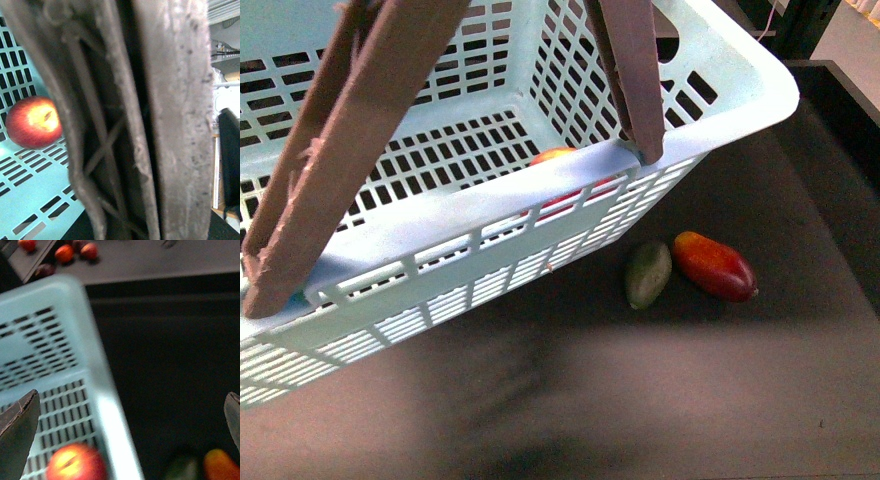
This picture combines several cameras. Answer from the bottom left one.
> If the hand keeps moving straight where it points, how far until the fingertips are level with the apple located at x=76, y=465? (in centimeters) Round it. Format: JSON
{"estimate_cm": 8}
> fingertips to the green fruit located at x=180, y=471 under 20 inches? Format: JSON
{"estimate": true}
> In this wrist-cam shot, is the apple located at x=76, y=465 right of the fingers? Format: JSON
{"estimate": false}
